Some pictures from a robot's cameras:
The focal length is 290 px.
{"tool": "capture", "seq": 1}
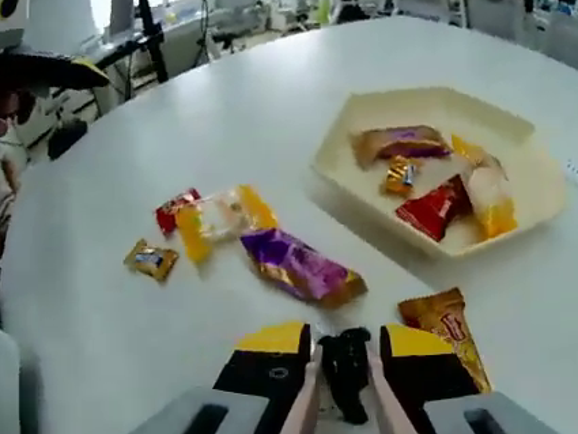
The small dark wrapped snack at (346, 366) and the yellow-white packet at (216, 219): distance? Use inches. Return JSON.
{"answer_in": 5.0}
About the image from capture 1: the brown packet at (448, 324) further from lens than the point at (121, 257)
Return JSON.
{"answer": false}
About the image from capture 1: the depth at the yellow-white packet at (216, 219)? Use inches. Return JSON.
{"answer_in": 7.7}
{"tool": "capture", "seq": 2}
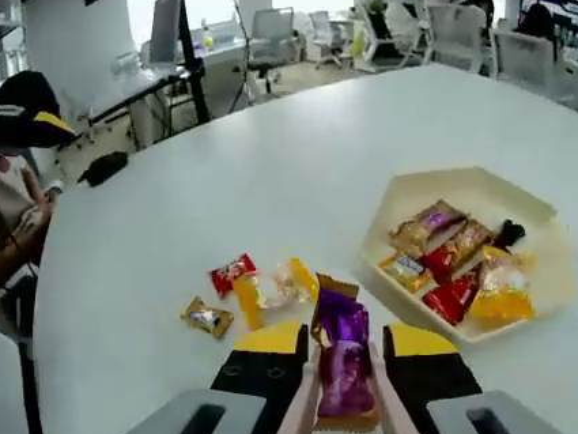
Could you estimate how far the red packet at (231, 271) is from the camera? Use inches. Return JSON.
{"answer_in": 10.1}
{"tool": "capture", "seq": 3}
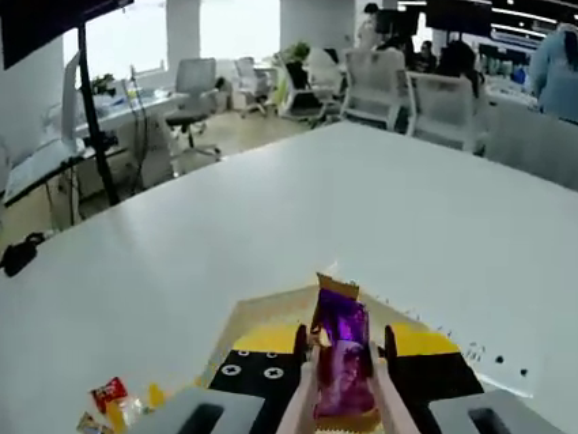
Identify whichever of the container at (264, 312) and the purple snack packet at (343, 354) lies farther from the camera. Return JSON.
{"answer": "container"}
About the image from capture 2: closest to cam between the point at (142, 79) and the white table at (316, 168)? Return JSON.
{"answer": "white table at (316, 168)"}
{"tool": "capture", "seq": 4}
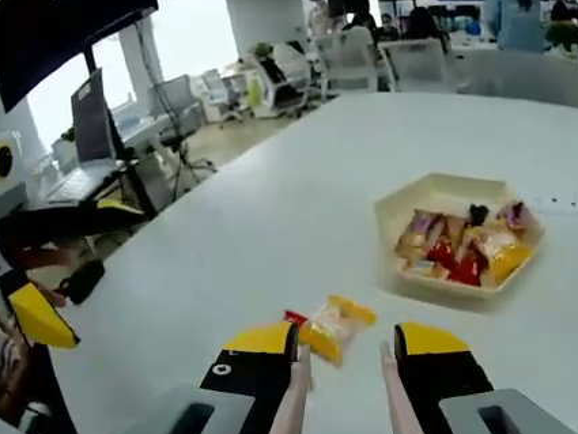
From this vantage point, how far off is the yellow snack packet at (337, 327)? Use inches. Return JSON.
{"answer_in": 9.8}
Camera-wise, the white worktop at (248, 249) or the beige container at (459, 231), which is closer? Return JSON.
{"answer": "beige container"}
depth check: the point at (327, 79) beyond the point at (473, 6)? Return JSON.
{"answer": false}
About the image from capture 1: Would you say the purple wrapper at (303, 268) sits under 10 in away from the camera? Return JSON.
{"answer": true}
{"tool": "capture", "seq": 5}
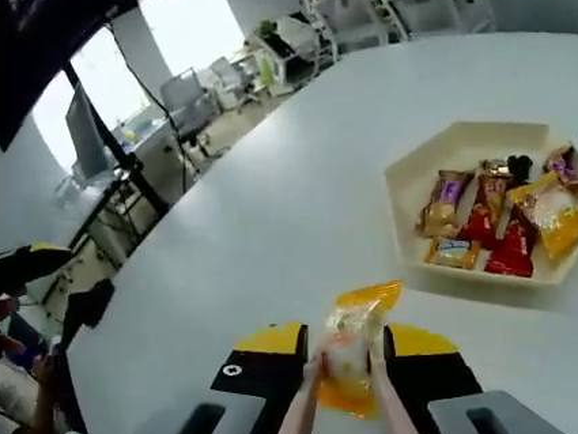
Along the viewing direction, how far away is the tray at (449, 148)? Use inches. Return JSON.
{"answer_in": 10.8}
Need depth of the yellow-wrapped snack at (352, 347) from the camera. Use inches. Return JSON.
{"answer_in": 4.5}
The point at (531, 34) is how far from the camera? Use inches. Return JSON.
{"answer_in": 17.4}
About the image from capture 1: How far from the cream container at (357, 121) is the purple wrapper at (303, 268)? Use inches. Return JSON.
{"answer_in": 6.5}
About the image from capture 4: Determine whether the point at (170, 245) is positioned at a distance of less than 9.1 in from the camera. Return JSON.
{"answer": false}
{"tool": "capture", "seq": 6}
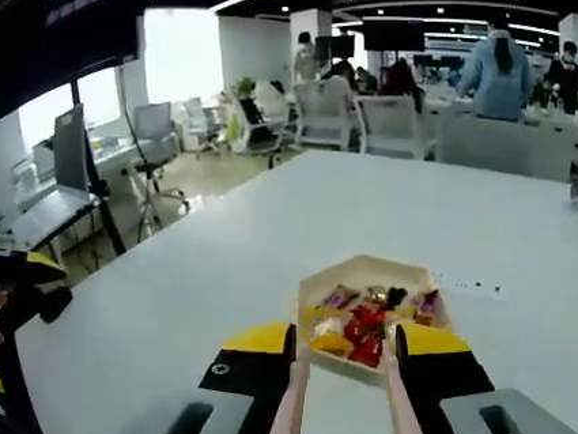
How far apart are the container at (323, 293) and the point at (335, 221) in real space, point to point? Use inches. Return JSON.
{"answer_in": 9.3}
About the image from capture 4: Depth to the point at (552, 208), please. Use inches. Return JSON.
{"answer_in": 10.9}
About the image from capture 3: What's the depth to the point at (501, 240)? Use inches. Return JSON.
{"answer_in": 14.6}
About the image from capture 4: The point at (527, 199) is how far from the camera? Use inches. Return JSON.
{"answer_in": 12.3}
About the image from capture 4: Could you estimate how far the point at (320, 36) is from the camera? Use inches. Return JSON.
{"answer_in": 75.9}
